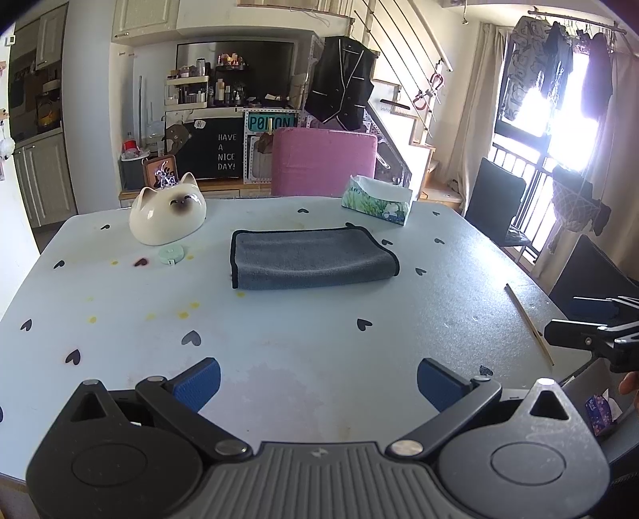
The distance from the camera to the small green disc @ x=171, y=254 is 49.8 cm.
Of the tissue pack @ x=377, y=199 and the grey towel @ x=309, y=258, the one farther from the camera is the tissue pack.
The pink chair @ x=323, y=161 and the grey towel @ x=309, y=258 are 158.0 cm apart.
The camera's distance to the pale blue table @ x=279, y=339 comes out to 40.1 cm.
